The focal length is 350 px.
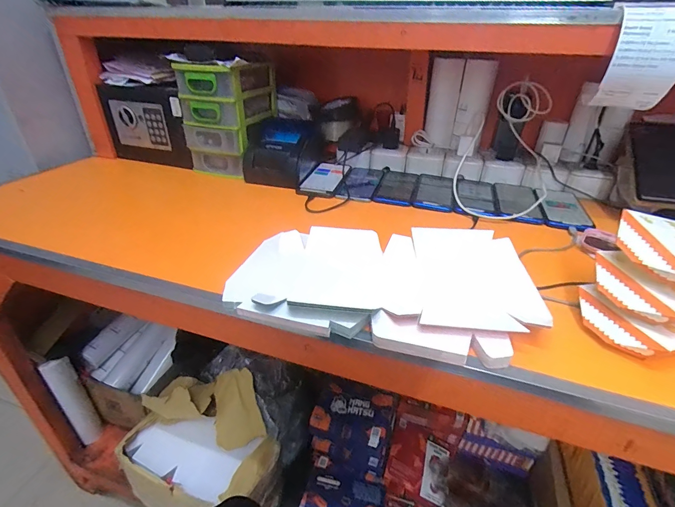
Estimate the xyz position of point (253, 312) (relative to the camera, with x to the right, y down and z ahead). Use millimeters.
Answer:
(-94, 66, 397)

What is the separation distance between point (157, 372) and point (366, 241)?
0.83 meters

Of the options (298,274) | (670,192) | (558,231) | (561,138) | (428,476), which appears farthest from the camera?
(428,476)

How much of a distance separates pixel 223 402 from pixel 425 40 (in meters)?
0.86

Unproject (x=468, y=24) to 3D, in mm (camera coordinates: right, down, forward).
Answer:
(204, -356, 551)

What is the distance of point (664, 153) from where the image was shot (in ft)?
2.14

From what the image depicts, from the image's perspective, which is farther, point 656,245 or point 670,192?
point 670,192

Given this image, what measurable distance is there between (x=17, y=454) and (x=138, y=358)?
0.70m

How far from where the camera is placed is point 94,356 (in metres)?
0.97

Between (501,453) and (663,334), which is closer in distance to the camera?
(663,334)

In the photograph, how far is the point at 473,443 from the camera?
0.95 meters

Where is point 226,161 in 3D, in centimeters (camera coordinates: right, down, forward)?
(-24.4, -20.2, 77.8)

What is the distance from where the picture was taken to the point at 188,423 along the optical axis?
0.87 metres

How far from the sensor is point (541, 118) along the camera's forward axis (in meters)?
0.80

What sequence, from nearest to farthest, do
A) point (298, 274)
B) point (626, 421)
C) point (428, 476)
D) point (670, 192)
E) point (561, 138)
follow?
point (626, 421) < point (298, 274) < point (670, 192) < point (561, 138) < point (428, 476)

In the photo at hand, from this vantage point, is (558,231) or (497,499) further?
(497,499)

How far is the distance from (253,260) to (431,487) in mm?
767

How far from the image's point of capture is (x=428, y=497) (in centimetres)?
85.7

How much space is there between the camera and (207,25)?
65.2cm

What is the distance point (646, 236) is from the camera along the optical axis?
365mm

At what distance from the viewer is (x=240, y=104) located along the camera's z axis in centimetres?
73.0

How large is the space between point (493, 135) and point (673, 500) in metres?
0.81

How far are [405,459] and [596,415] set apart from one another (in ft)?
2.21
